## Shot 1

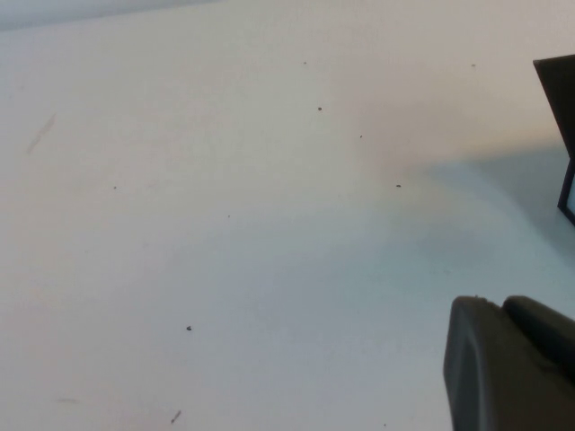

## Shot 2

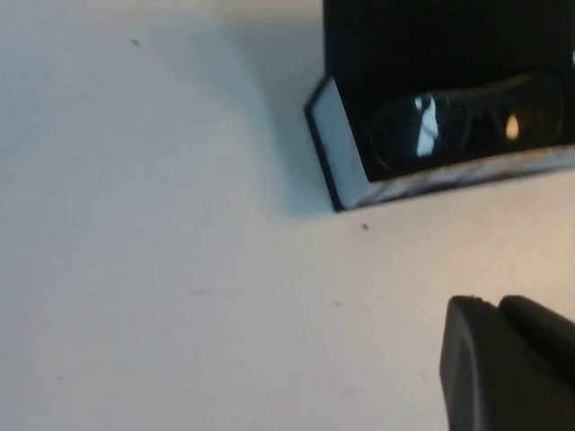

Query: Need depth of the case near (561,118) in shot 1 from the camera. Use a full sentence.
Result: The range from the camera to the case near (561,118) in shot 1 is 0.299 m.
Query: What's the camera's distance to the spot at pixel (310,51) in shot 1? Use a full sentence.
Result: The range from the camera to the spot at pixel (310,51) in shot 1 is 0.568 m.
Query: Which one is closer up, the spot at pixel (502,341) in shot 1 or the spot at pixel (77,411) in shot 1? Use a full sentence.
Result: In the comparison between the spot at pixel (502,341) in shot 1 and the spot at pixel (77,411) in shot 1, the closer to the camera is the spot at pixel (502,341) in shot 1.
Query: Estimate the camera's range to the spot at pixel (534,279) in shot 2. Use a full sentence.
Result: The spot at pixel (534,279) in shot 2 appears at a camera distance of 0.323 m.
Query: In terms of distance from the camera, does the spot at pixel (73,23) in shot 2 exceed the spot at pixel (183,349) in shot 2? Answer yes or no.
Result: Yes
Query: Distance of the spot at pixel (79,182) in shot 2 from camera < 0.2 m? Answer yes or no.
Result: No
